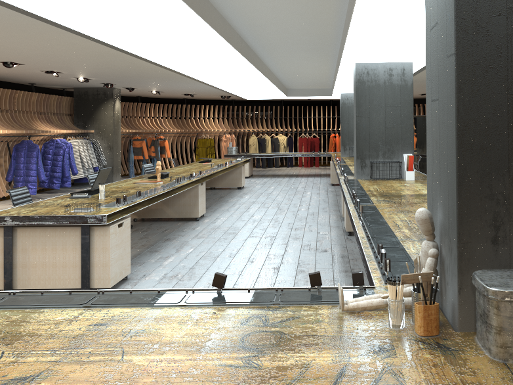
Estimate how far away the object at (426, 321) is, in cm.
217.4
